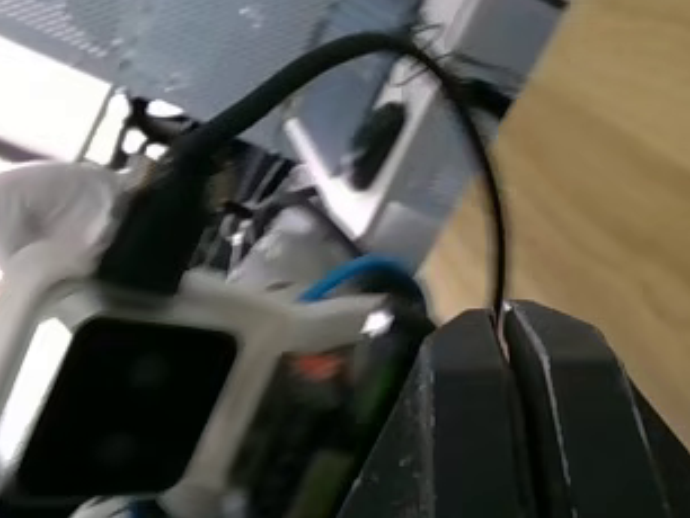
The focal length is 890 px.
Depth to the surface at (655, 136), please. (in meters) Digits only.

0.506

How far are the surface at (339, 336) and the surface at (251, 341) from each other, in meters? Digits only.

0.024

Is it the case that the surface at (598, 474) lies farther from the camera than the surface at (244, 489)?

No.

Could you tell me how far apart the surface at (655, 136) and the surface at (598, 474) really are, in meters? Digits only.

0.478

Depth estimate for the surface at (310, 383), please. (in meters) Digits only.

0.209

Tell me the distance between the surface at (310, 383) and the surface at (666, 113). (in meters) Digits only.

0.374

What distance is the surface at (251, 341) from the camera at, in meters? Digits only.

0.202

